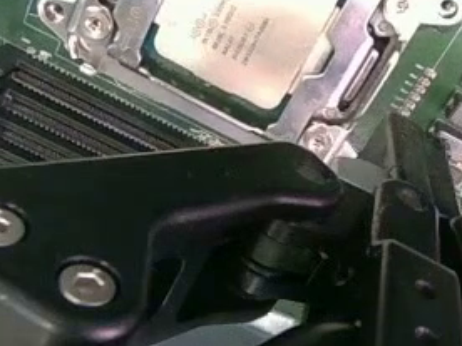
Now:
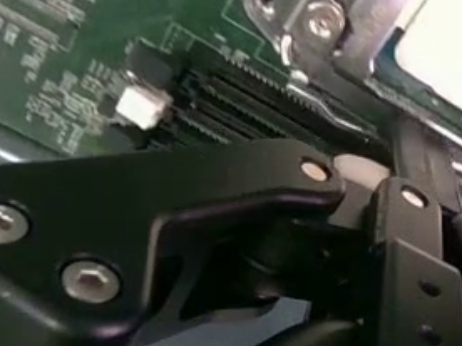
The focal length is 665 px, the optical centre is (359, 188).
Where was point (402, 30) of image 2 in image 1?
[158, 25]
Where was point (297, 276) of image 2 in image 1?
on the gripper
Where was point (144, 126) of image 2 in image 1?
out of view
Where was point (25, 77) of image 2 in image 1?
out of view
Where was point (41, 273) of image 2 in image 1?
on the gripper
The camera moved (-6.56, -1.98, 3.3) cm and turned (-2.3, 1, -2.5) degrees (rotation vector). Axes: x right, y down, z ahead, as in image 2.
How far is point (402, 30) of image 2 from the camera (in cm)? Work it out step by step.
In image 1: (158, 25)
Lens distortion: small
With the camera's turn undone = (158, 25) rotated by (2.3, -1, 2.5) degrees = (151, -14)
Parallax in x = 151 − 402 = -251 px
Pixels from centre = 151 − 359 = -208 px
Depth = (focal length × move right − pixels from centre × move ahead) ÷ parallax = (665 × (-6.56) − (-208) × 3.3) ÷ (-251) = (-4362.4 − (-686.4)) ÷ (-251) = -3676 ÷ (-251) = 14.6 cm
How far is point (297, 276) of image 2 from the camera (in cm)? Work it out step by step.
In image 1: it moves with the camera, so can't triangulate
Depth by eye ≈ 11.1 cm
